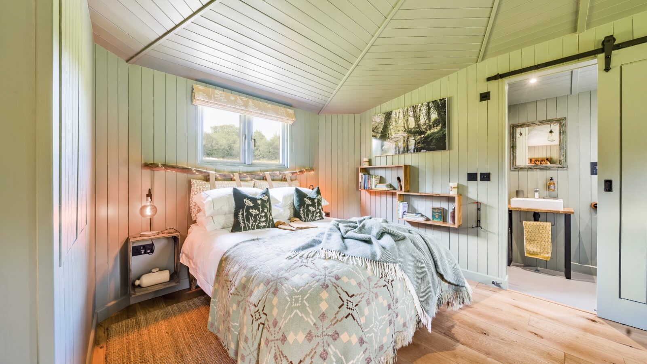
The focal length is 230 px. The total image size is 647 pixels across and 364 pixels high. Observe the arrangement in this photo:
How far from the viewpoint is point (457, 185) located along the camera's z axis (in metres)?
2.92

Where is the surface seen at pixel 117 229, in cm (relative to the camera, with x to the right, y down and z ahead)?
(-197, 46, 220)

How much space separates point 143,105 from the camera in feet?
7.76

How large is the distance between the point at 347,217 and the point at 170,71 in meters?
3.20

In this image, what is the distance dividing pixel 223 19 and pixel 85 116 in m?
1.24

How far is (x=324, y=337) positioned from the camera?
103 centimetres

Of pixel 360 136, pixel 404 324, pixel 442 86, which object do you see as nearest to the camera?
pixel 404 324

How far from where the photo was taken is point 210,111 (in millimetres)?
2875

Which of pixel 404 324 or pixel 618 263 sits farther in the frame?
pixel 618 263

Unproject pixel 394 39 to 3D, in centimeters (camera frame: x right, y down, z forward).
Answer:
(72, -144, 232)

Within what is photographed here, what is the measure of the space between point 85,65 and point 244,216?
5.02 ft

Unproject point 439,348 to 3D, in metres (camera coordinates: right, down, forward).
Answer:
(0.84, 1.20, 1.66)

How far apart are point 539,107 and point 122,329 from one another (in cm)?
554

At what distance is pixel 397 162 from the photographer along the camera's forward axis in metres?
3.54

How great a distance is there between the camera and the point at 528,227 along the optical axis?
314 cm

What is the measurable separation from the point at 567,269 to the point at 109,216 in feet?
16.9

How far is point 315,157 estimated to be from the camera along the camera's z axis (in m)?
3.98

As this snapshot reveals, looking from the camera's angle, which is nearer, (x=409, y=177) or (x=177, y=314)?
(x=177, y=314)

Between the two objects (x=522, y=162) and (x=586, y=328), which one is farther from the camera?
(x=522, y=162)

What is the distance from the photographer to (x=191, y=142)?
268 centimetres

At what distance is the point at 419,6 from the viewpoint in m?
1.95

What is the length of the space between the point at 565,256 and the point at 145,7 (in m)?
5.04

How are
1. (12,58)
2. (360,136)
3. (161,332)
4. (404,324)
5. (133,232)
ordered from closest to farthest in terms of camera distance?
(12,58) < (404,324) < (161,332) < (133,232) < (360,136)
